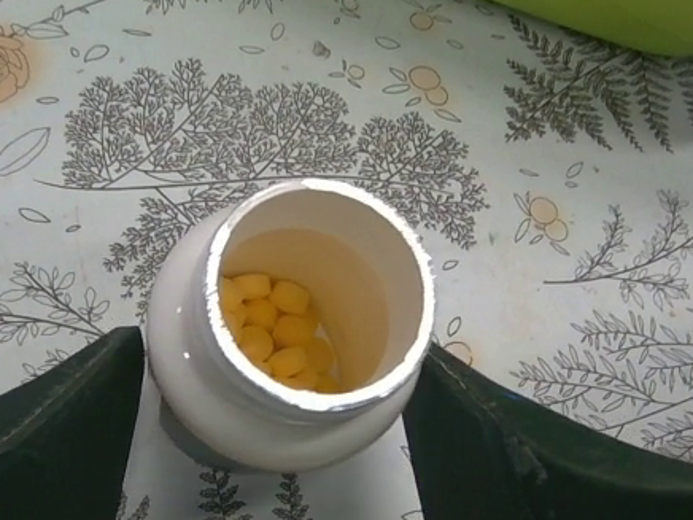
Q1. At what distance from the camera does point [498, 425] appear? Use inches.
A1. 3.6 inches

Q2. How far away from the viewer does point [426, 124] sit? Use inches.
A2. 8.3 inches

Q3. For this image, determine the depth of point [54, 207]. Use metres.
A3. 0.167 metres

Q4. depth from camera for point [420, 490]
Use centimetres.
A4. 12.9 centimetres

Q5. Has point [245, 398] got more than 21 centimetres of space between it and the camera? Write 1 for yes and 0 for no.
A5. 0

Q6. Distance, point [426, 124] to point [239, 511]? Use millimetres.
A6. 134 millimetres

